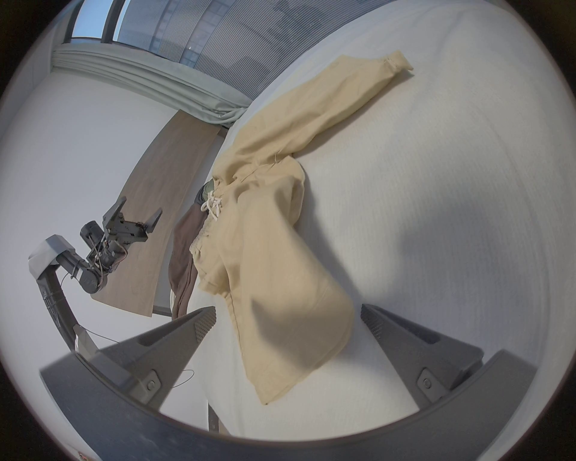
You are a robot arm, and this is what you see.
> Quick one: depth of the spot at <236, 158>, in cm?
Estimated at 26.3cm.
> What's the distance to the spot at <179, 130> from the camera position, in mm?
Looks like 876mm.
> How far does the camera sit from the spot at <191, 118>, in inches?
Approximately 36.9in.
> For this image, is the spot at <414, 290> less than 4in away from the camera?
yes
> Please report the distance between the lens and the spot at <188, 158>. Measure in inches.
About 35.9in.
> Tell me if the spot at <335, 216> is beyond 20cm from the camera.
no
